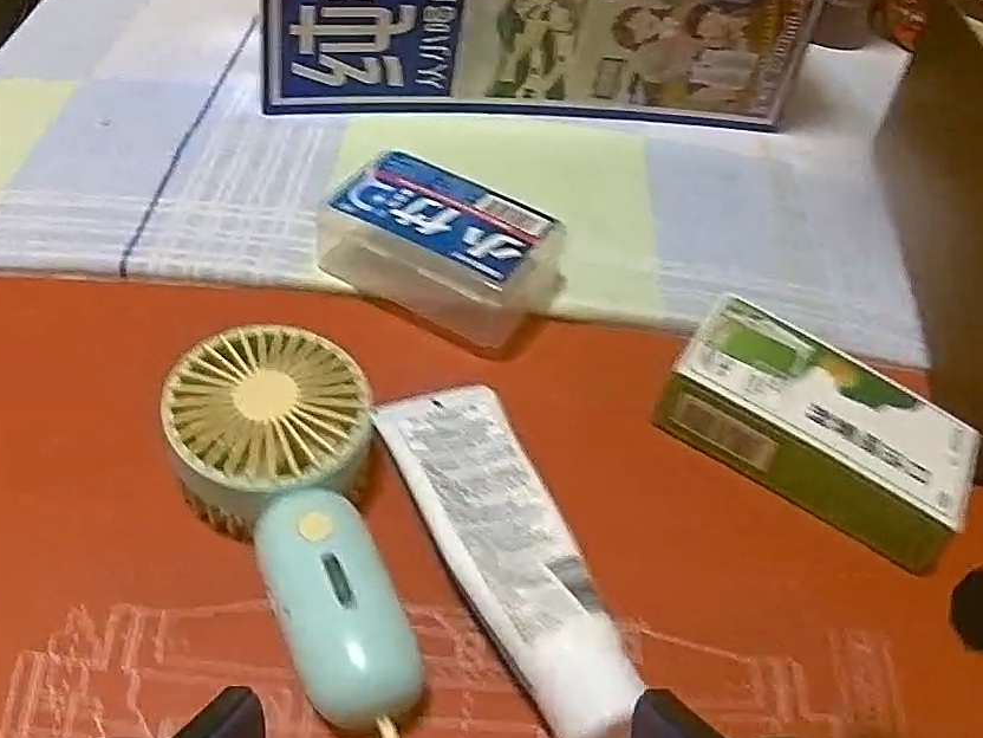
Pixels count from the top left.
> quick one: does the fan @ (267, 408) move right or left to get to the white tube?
right
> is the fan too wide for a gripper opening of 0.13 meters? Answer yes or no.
no
